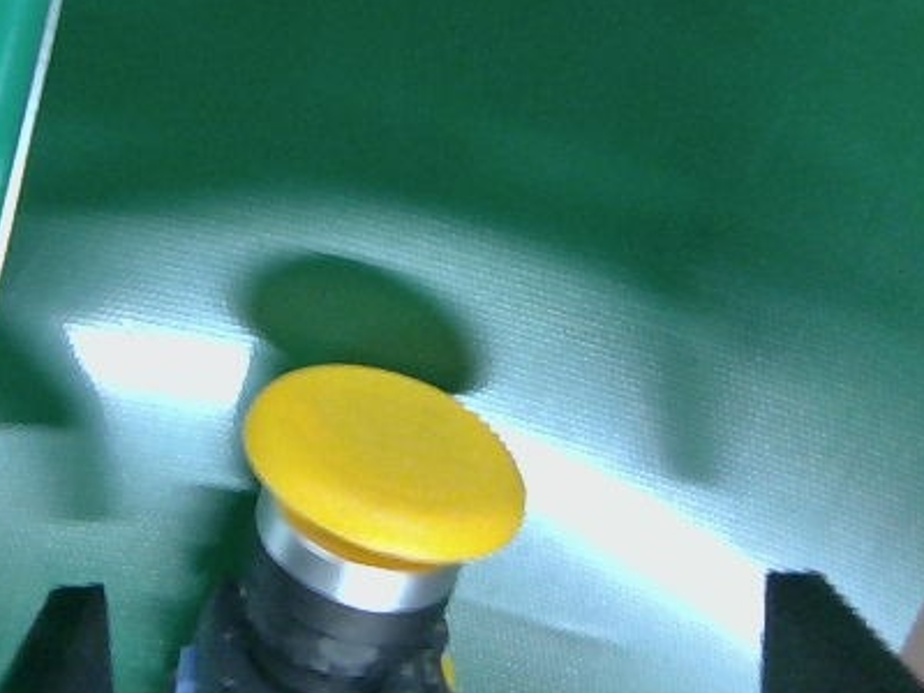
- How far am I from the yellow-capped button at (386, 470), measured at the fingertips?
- Distance is 32 mm.
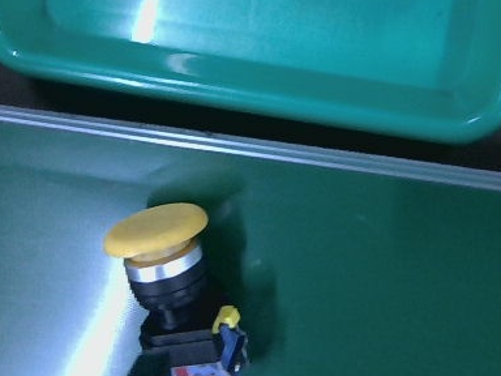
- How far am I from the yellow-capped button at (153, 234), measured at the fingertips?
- Distance is 91 mm.
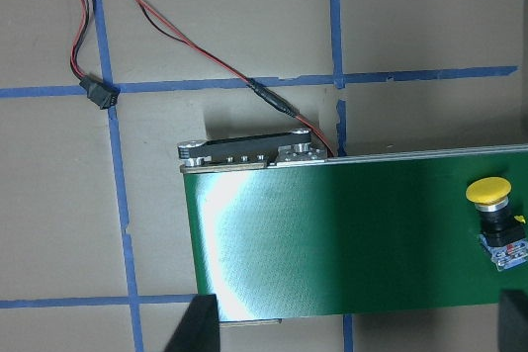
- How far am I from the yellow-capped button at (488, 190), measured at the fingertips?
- Distance is 290 mm.
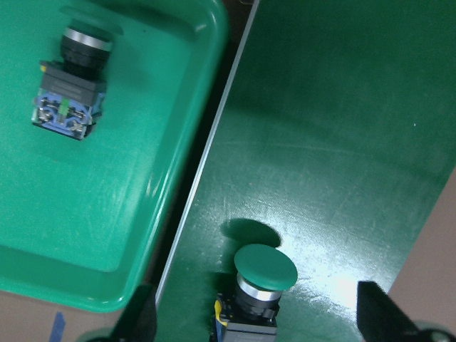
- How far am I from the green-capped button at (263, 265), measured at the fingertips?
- Distance is 41 mm.
